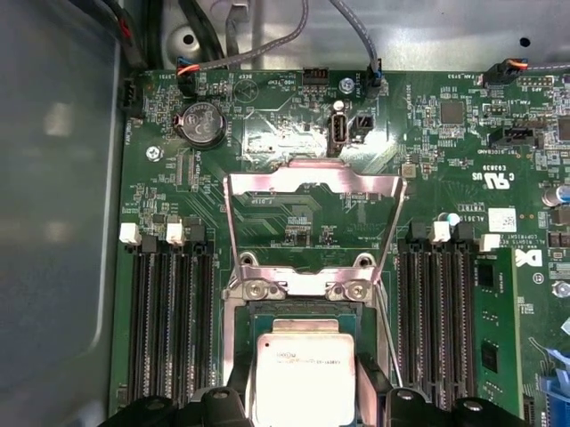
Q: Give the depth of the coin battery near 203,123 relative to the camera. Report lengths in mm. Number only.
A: 168
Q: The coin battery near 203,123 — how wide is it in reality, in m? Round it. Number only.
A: 0.02
